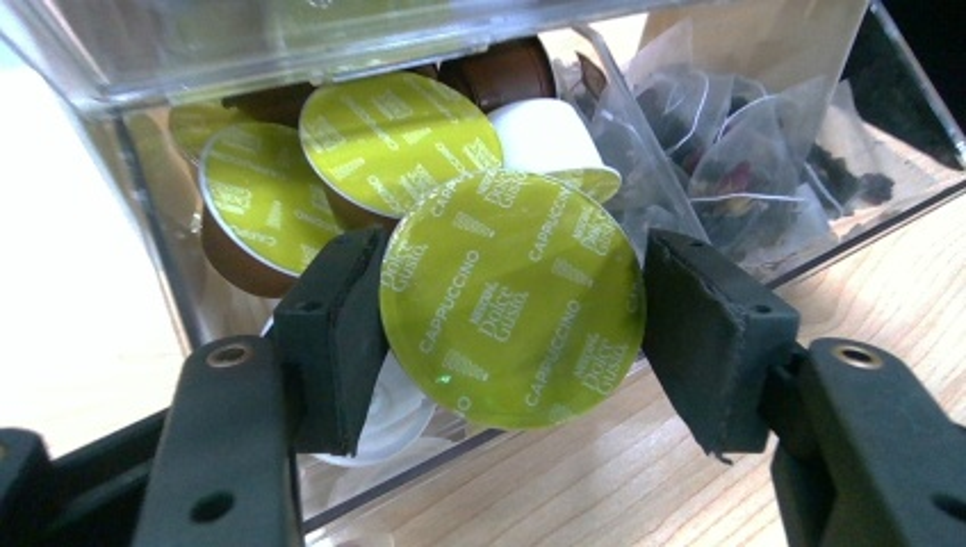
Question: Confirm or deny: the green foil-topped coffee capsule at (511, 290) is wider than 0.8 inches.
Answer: yes

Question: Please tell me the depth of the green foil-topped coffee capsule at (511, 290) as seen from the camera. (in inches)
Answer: 3.4 inches

